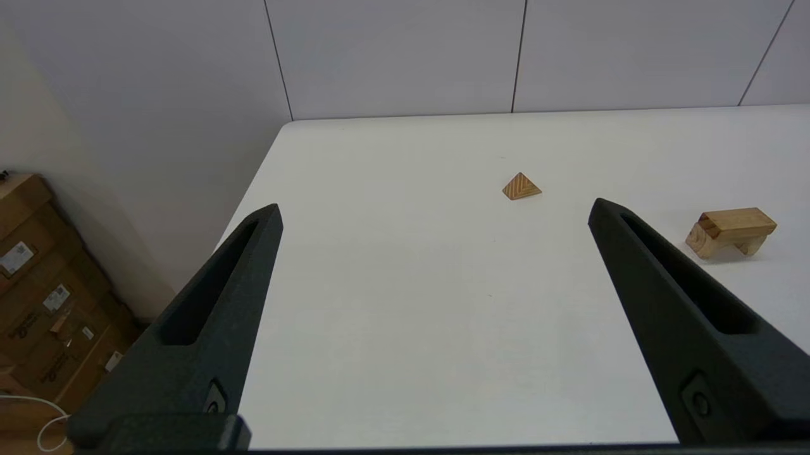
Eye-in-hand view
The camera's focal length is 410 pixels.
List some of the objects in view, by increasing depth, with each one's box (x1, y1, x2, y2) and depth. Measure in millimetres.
wooden bridge block: [686, 208, 777, 258], 416 mm
wooden pyramid block: [502, 173, 542, 200], 540 mm
brown cardboard box: [0, 174, 52, 240], 843 mm
brown cardboard box: [0, 229, 82, 367], 845 mm
brown cardboard box: [0, 204, 69, 295], 852 mm
brown cardboard box: [0, 252, 110, 365], 882 mm
brown cardboard box: [0, 334, 81, 401], 942 mm
brown cardboard box: [55, 325, 130, 413], 1130 mm

